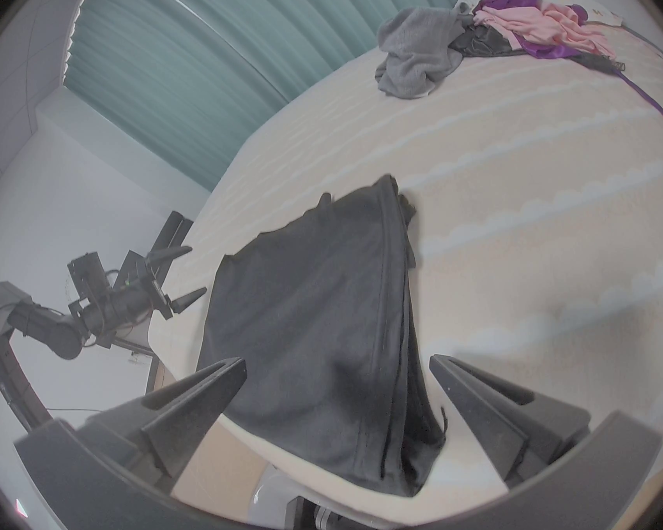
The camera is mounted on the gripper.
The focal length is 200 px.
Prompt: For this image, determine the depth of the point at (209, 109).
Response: Approx. 51.5 in

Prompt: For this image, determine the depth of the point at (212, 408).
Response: Approx. 2.4 in

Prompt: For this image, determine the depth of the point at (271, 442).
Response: Approx. 5.3 in

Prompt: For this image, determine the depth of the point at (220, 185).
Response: Approx. 37.0 in

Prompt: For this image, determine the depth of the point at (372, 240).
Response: Approx. 6.4 in

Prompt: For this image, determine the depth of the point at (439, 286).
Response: Approx. 5.1 in

